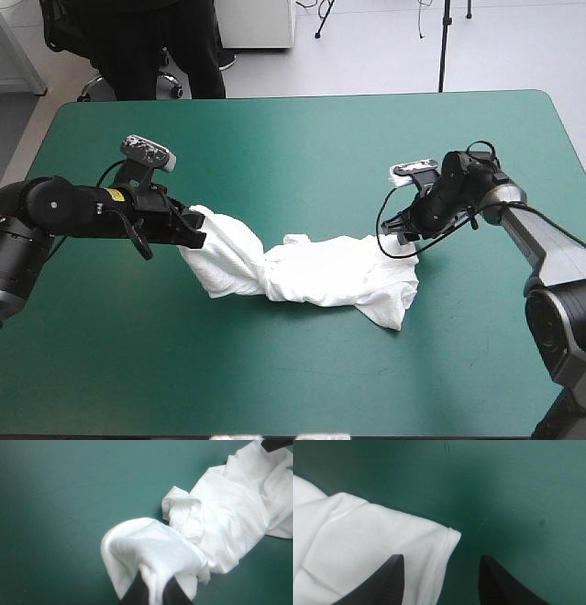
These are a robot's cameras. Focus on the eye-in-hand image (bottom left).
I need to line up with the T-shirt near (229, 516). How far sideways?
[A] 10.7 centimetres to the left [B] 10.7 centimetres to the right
B
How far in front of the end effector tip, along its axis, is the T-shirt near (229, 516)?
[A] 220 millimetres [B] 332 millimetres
A
